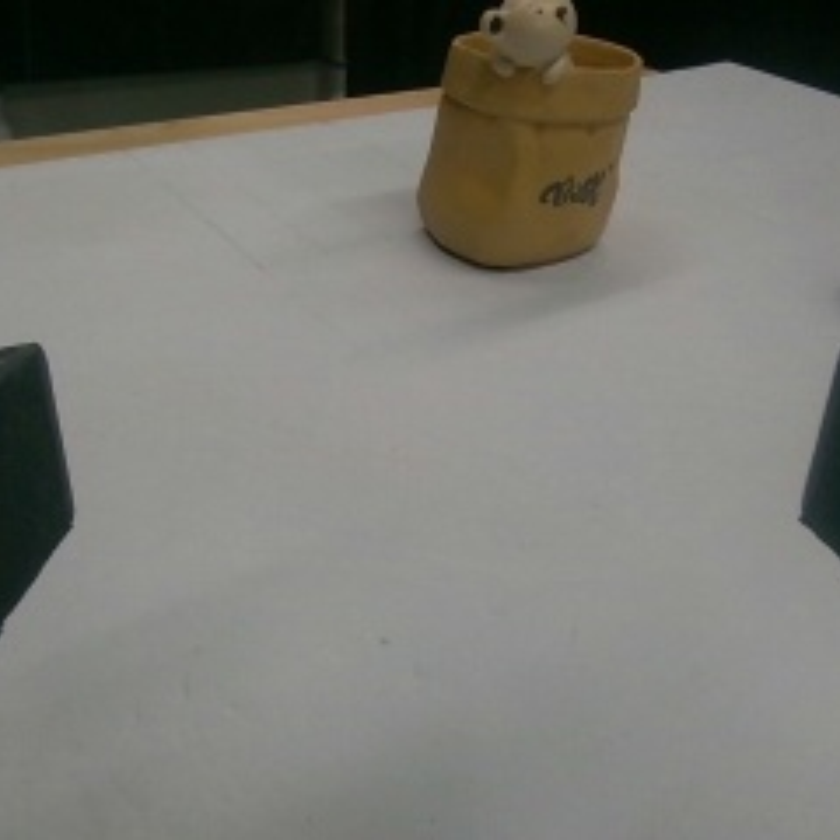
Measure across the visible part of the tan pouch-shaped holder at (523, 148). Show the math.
Physical size ≈ 7.6 cm
Edges: (437, 115), (622, 154)
Size in pixels = √((622 − 437)² + (154 − 115)²) = 189 px
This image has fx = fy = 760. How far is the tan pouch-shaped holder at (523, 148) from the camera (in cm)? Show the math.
Depth = focal length × physical size ÷ size in pixels = 760 × 7.6 ÷ 189 = 30.6 cm
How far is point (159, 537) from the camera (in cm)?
18.6
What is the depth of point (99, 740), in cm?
14.5
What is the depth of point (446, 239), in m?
0.314
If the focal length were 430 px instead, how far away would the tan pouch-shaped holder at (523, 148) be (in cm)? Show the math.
Depth = focal length × physical size ÷ size in pixels = 430 × 7.6 ÷ 189 = 17.3 cm
